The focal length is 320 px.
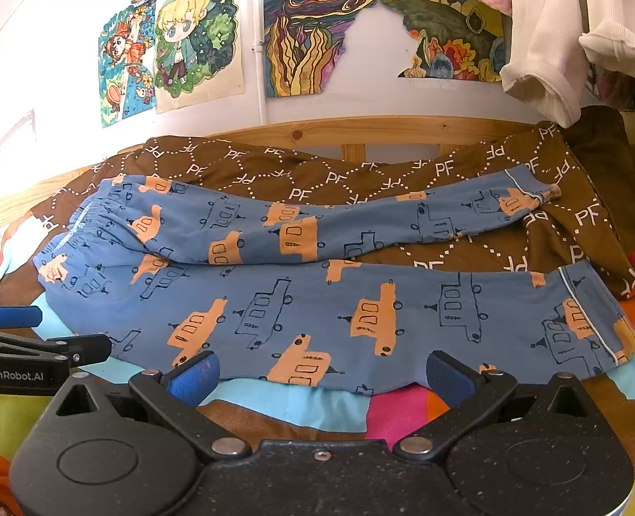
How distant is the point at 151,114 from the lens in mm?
716

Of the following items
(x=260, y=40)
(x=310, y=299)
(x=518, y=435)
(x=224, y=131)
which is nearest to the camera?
(x=518, y=435)

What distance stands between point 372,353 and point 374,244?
0.143 metres

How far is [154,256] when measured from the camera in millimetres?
388

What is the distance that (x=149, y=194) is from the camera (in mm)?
423

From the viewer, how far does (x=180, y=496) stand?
0.037 meters

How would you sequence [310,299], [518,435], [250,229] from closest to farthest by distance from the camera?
[518,435]
[310,299]
[250,229]

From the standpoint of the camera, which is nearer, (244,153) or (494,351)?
(494,351)

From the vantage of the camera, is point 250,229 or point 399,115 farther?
point 399,115

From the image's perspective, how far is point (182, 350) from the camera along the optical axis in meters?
0.276

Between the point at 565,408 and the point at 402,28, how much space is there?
71.4cm

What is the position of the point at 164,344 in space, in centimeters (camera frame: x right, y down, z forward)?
(-15.2, 8.3, 28.3)

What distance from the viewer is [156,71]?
667 mm

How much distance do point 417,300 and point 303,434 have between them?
0.170m

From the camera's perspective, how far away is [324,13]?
0.548 meters

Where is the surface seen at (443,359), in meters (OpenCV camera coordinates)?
(0.048, 0.038, 0.111)

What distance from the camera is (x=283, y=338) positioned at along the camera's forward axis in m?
0.279

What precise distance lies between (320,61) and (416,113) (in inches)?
9.16

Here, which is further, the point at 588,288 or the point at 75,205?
the point at 75,205

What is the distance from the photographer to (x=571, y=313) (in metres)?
0.208

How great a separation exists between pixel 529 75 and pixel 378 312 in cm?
33.6

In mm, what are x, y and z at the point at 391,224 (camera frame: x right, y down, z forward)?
(86, -40, 366)

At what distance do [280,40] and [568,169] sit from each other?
613 mm
